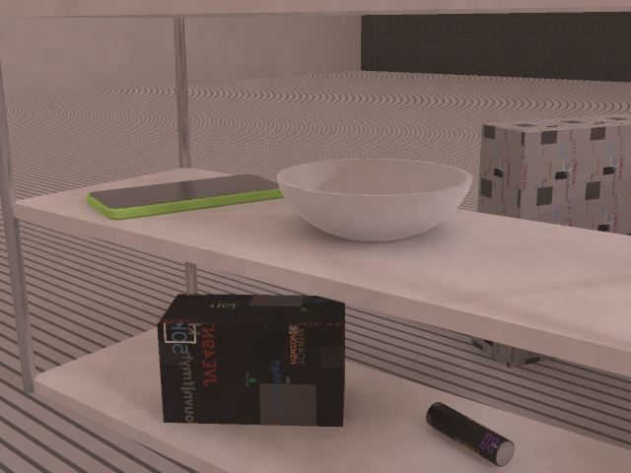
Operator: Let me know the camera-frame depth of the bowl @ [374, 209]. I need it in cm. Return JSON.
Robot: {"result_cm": 43.8}
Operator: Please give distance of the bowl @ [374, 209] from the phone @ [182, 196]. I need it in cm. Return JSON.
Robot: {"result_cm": 18.4}
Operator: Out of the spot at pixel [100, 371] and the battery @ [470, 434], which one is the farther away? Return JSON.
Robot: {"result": "spot at pixel [100, 371]"}
